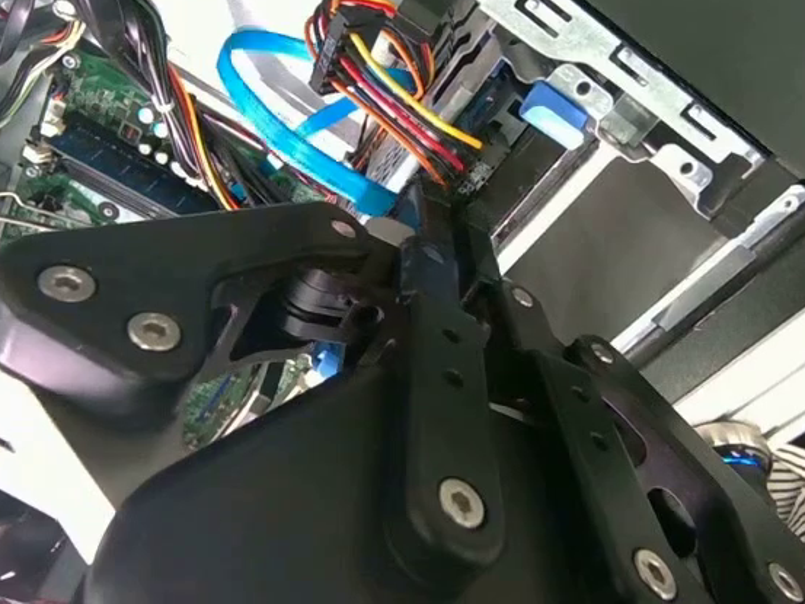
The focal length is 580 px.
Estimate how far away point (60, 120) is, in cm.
29.0
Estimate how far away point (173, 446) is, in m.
0.073
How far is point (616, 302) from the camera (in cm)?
19.2
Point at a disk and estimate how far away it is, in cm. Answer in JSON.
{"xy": [552, 111], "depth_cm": 13.9}
